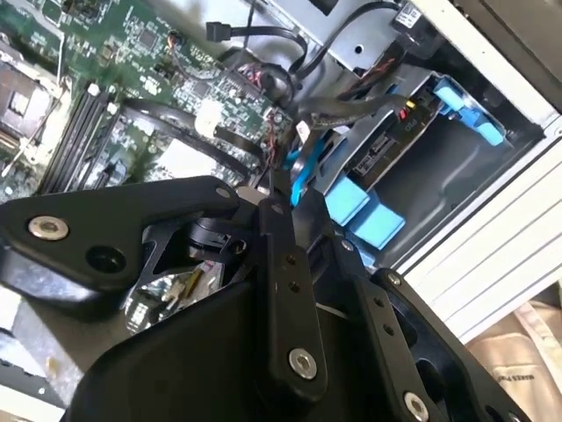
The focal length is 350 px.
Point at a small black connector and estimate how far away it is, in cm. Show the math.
Location: (219, 31)
Edges: (206, 32), (231, 32)
Size in pixels = 231 - 206 = 25 px
True size ≈ 1.9 cm
Depth = focal length * true size / size in pixels = 350 * 1.9 / 25 = 26.6 cm
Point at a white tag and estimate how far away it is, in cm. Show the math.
Location: (209, 113)
Edges: (202, 134), (214, 100)
Size in pixels = sqrt((214 - 202)^2 + (134 - 100)^2) = 36 px
True size ≈ 2.2 cm
Depth = focal length * true size / size in pixels = 350 * 2.2 / 36 = 21.4 cm
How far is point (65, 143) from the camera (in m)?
0.332
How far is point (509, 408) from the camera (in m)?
0.079
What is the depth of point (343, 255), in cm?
11.5
